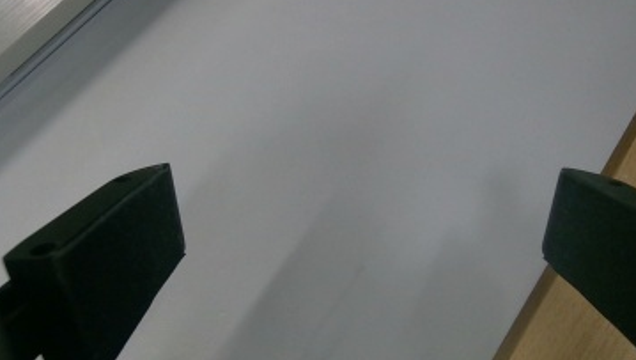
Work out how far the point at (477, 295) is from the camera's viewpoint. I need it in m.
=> 0.111 m.
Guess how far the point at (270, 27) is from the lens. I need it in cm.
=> 18.3 cm.
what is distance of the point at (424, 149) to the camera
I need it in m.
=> 0.137 m.
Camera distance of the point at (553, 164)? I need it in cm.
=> 12.3 cm.
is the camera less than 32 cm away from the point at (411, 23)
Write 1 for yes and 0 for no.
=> 1
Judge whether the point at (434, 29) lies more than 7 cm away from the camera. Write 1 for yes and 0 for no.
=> 1
